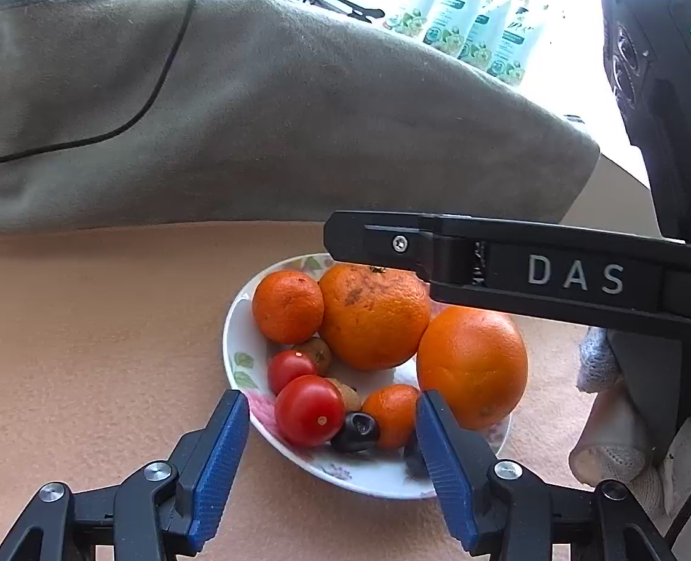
Operator: Which of the point at (192, 332) and the point at (262, 523) is at the greater distance from the camera?
Robot: The point at (192, 332).
Operator: Find the depth of the point at (474, 512). [centimetres]
Robot: 6.6 centimeters.
Operator: Is the point at (353, 440) more distant from the camera than 7 centimeters?
Robot: Yes.
Operator: need distance the point at (474, 512) to the point at (635, 465)
[centimetres]
Robot: 7.1 centimeters.
Operator: Depth reading at the point at (635, 465)? [centimetres]
Robot: 8.5 centimeters.
Operator: For this image, determine the depth of the point at (181, 340). [centimetres]
Robot: 20.9 centimeters.
